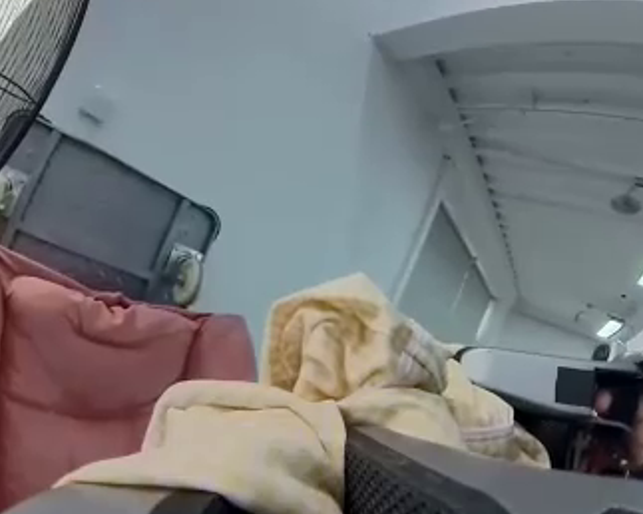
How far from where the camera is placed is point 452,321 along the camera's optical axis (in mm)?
3553

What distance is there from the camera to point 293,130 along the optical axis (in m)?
1.316

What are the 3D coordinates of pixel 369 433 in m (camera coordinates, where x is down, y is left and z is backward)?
(0.064, -0.018, -0.098)

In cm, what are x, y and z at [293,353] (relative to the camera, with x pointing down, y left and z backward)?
(4.3, 1.2, -12.7)

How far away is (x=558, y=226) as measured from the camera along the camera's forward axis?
103.61 inches

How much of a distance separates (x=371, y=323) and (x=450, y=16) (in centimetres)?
173.2

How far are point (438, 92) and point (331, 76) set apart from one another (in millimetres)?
974

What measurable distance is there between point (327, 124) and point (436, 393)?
4.931 ft

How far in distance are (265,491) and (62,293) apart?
1.764ft

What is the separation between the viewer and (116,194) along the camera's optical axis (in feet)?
2.419

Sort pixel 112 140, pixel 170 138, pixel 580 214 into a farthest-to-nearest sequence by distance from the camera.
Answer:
1. pixel 580 214
2. pixel 170 138
3. pixel 112 140

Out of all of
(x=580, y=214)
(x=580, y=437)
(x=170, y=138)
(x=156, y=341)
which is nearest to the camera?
(x=580, y=437)

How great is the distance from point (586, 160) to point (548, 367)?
256.9 centimetres

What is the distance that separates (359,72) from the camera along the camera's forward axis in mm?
1498

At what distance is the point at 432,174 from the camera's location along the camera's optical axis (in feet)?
7.430

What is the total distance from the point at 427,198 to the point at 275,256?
142.8cm

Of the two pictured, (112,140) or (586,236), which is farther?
(586,236)

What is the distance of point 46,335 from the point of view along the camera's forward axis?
0.365 metres

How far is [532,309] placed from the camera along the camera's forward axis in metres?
4.442

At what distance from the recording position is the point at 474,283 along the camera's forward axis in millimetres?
3872

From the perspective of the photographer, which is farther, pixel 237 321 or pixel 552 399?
pixel 237 321

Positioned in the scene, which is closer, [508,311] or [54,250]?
[54,250]

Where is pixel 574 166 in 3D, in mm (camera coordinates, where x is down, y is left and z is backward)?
(-729, -1931, -1888)
